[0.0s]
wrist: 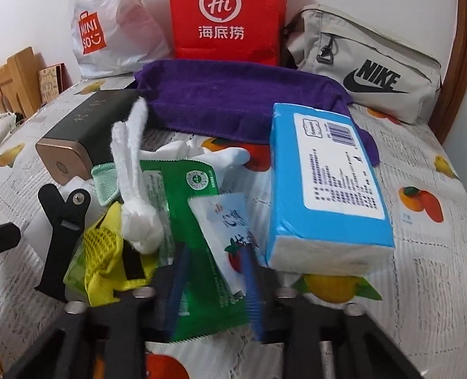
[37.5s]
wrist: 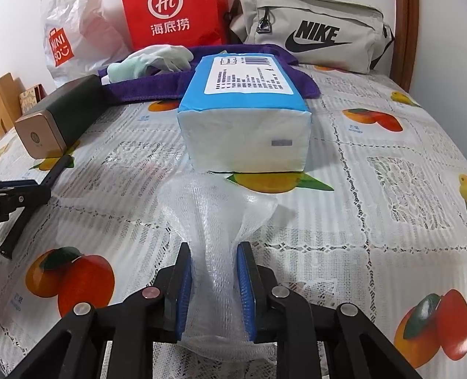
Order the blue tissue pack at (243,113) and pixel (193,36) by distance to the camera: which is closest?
blue tissue pack at (243,113)

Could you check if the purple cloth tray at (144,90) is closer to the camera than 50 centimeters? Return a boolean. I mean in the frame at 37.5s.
True

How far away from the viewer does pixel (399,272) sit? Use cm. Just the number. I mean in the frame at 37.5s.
10.6

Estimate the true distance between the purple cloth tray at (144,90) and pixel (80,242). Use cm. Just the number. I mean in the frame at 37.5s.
22.5

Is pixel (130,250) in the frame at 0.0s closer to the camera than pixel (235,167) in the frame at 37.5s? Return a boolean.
True

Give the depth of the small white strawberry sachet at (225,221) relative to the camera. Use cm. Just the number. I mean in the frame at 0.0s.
14.0

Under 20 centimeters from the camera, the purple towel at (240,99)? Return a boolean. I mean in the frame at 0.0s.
False

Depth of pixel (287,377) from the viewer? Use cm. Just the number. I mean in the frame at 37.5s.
4.1

